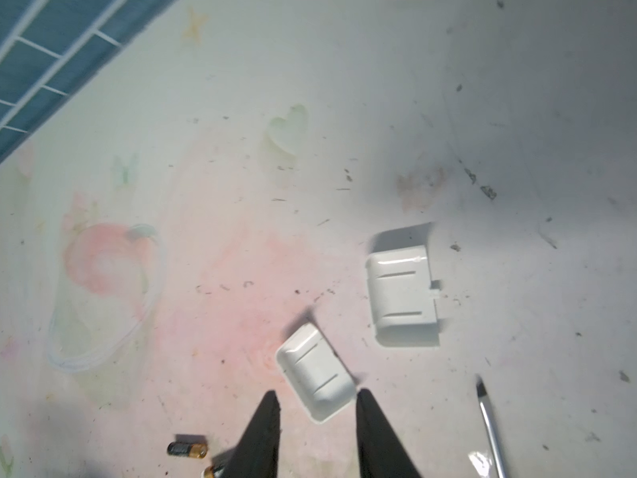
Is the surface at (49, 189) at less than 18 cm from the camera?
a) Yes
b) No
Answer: b
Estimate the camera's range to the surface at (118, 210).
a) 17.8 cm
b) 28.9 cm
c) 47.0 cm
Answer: b
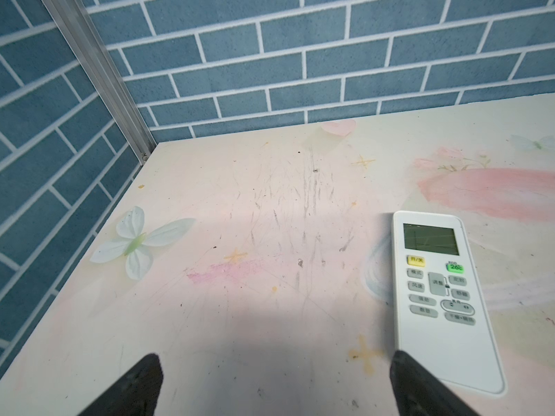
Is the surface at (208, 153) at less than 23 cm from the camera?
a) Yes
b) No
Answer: b
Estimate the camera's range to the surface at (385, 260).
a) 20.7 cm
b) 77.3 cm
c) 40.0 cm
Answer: a
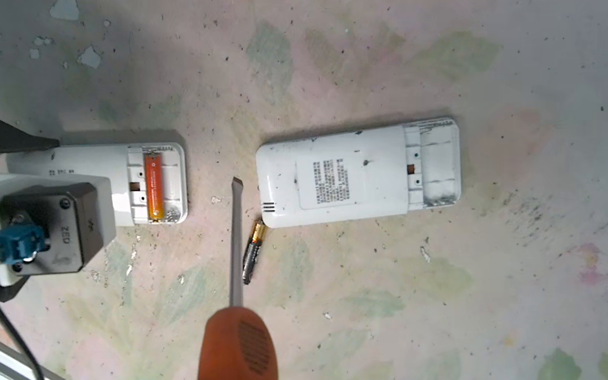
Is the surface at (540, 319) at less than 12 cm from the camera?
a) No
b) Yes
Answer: a
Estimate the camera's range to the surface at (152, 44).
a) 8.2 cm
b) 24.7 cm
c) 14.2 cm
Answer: b
